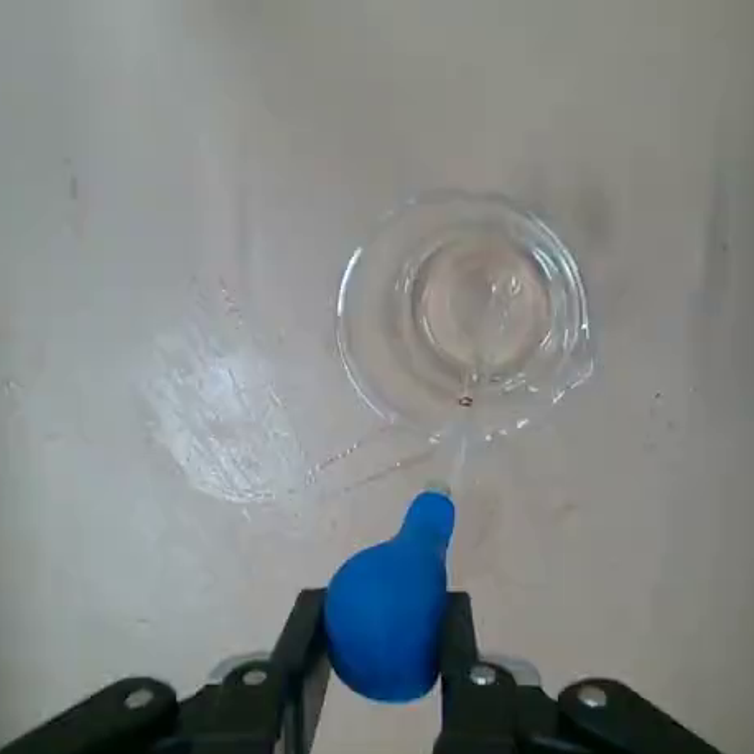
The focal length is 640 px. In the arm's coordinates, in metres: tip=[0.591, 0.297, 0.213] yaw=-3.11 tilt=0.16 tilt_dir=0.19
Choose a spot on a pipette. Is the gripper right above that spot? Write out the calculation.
Pipette: at (389, 605)
Where the gripper would land: (387, 621)
Gap right in the picture ≈ 0.004 m
Gap up in the picture ≈ 0.014 m
Picture right, in the arm's axes = (cos(yaw), sin(yaw)) = (cos(-3.11), sin(-3.11)) = (-1.000, -0.032)
Picture up, in the arm's axes = (-sin(yaw), cos(yaw)) = (0.032, -1.000)
Move = gap right · picture right + gap up · picture up = 0.004 · (-1.000, -0.032) + 0.014 · (0.032, -1.000) = (-0.004, -0.014) m
Target = tip + move = (0.591, 0.297) + (-0.004, -0.014) = (0.587, 0.283) m
Length of the move = √((-0.004)² + (-0.014)²) = 0.015 m
Lined up (within 0.02 m)? 0.015 < 0.02, so yes
